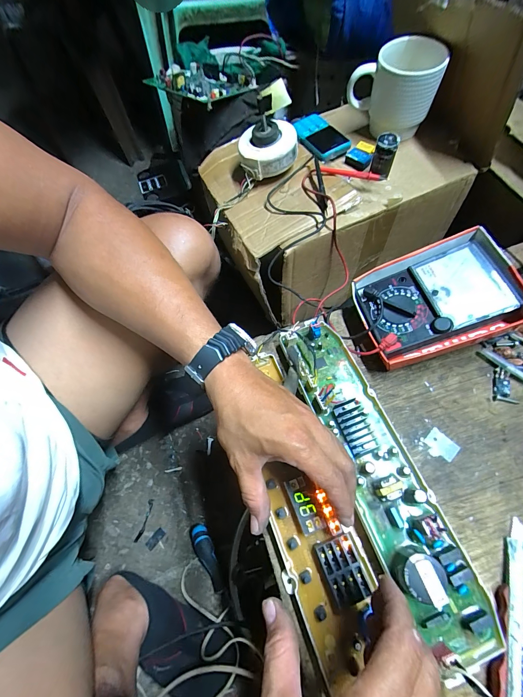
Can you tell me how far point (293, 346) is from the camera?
352mm

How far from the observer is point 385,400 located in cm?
35.3

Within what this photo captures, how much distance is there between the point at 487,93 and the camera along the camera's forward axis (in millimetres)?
384

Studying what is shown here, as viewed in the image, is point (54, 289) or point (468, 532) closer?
point (468, 532)

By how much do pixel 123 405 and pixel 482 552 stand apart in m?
0.445

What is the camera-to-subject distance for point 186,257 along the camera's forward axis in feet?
1.170

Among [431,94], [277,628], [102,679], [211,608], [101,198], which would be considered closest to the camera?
[277,628]

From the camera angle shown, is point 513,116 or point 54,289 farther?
point 513,116

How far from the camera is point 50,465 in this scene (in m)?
0.310

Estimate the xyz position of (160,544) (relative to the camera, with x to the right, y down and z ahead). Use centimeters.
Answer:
(-19.7, 38.2, 57.3)

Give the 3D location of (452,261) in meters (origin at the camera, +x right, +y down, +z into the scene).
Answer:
(0.231, -0.105, 0.356)

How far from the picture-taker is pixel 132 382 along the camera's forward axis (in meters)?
0.398

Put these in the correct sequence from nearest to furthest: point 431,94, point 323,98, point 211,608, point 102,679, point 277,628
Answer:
point 277,628, point 102,679, point 431,94, point 211,608, point 323,98

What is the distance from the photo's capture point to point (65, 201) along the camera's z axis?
0.874 feet

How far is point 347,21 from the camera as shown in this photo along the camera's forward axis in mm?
467

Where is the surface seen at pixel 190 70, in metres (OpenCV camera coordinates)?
(-0.150, -0.589, 0.621)

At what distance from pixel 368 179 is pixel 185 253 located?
0.960ft

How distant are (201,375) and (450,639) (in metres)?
0.302

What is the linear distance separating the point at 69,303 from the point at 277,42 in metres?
0.598

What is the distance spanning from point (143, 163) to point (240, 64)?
61.5 centimetres

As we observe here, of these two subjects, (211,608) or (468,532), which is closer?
(468,532)

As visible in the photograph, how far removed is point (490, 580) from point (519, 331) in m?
0.280

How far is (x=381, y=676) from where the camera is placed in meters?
0.157
